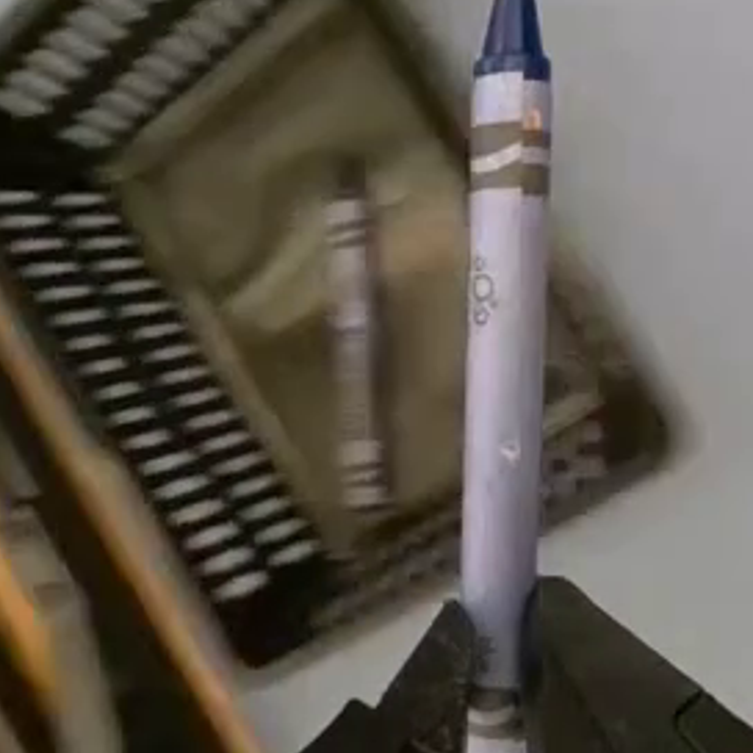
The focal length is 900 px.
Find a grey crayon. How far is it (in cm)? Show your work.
Location: (355, 316)
Edges: (350, 161), (366, 510)
Span in pixels = √((366 - 350)² + (510 - 161)²) = 349 px
True span ≈ 9.1 cm
Depth = focal length · true span / span in pixels = 900 · 9.1 / 349 = 23.5 cm
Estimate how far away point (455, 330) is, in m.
0.229
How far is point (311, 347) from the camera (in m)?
0.241
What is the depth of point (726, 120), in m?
0.204
